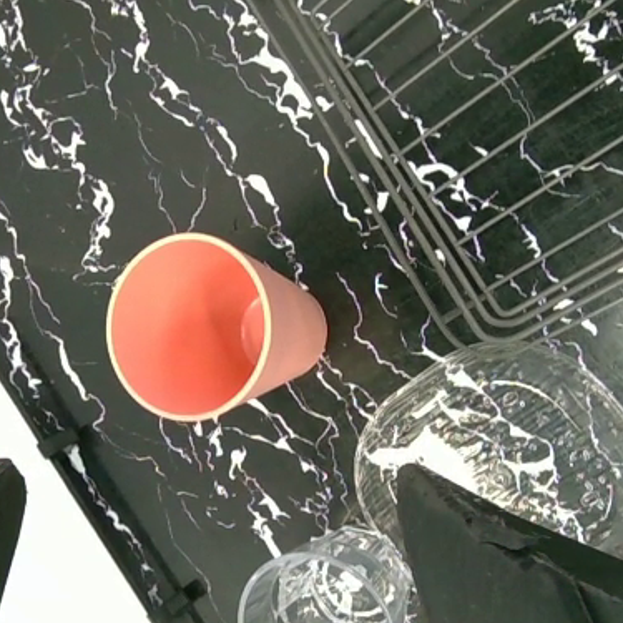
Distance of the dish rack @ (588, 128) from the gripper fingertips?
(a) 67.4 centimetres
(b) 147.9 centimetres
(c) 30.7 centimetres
(c) 30.7 centimetres
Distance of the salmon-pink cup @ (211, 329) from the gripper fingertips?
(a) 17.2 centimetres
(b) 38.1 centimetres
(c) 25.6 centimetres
(c) 25.6 centimetres
